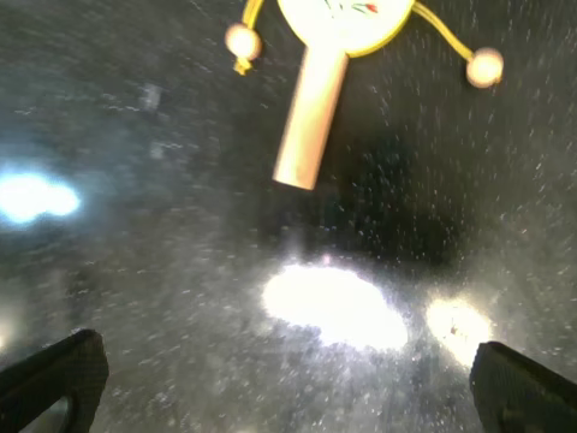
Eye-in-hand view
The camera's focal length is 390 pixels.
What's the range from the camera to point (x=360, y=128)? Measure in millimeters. 152 mm
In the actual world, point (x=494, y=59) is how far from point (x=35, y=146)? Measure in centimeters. 19.4 cm
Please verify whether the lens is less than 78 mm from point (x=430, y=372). no
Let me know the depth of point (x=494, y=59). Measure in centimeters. 13.2 cm
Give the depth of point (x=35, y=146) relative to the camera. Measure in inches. 7.1 in
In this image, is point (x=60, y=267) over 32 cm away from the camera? no
